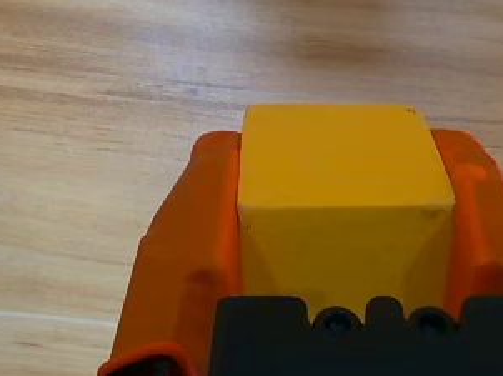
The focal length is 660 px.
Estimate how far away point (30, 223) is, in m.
0.242
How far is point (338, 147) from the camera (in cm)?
13.2
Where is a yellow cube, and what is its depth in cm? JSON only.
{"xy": [345, 183], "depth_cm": 12.2}
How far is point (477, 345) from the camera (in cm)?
7.7
